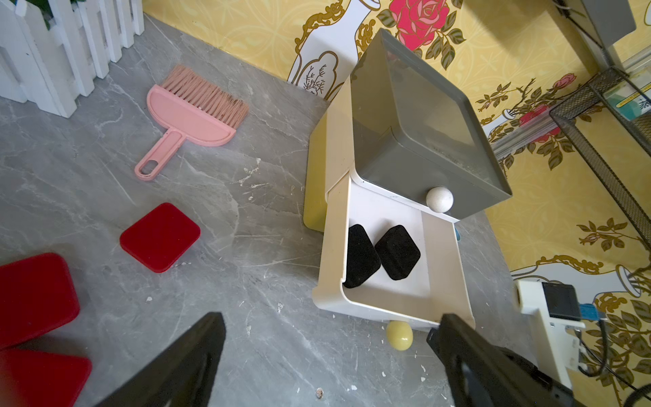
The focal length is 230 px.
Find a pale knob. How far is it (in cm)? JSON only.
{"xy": [439, 199], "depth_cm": 26.4}
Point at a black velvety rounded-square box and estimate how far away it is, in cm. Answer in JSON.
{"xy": [396, 249], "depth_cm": 30.4}
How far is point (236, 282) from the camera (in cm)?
28.1
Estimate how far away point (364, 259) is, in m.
0.27
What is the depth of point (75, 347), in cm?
19.5
